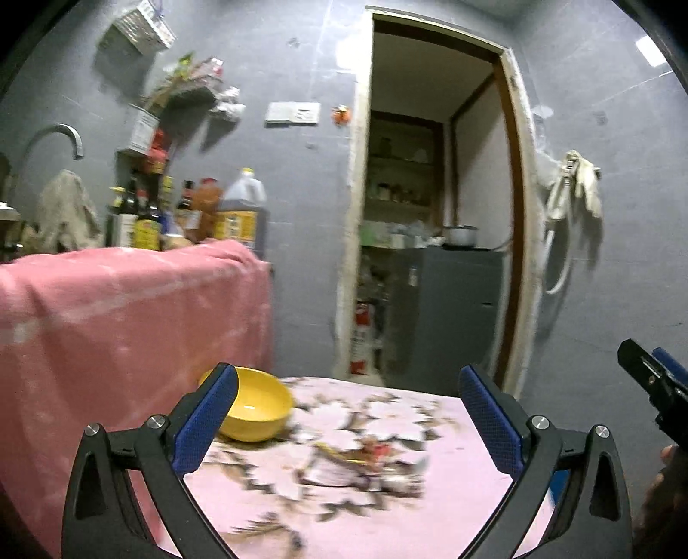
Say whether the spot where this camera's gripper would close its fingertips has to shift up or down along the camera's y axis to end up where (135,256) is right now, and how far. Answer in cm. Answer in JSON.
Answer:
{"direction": "up", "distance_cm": 7.0}

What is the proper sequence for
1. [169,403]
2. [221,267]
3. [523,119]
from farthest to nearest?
[523,119]
[221,267]
[169,403]

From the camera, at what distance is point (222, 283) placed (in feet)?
1.237

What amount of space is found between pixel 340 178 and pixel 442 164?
162.1 cm

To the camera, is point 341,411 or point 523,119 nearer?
point 341,411

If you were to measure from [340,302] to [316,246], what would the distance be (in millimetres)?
184

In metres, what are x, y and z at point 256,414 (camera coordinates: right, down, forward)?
(-0.145, 0.203, 0.379)

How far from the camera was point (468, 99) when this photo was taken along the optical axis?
1.445 metres

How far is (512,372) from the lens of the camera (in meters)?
0.891

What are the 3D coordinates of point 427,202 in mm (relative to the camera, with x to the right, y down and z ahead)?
(681, -727, 2046)

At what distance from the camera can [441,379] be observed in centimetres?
124.3

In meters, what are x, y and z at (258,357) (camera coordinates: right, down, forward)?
(-0.206, 0.161, 0.586)

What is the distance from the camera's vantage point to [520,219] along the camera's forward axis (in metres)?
0.883

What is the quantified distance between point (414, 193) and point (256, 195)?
172.0 centimetres

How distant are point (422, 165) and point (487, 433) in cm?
230.1

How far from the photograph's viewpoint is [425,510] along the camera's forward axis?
204mm

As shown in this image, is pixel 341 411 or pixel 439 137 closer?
pixel 341 411

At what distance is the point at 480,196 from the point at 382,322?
1.089 m

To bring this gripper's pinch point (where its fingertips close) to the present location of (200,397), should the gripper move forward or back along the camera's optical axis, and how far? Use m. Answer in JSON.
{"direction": "back", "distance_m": 0.051}

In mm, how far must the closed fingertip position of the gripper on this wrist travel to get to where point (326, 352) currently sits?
700

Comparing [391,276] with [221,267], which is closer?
[221,267]

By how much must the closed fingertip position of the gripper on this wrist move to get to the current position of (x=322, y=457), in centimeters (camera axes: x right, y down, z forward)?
(-2.7, 16.1, 13.3)

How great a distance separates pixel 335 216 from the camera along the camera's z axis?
770mm

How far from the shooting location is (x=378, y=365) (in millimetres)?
1759

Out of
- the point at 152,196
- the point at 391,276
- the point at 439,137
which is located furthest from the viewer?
the point at 439,137

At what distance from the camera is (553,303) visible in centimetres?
82.2

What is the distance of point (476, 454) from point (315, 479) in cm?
22.1
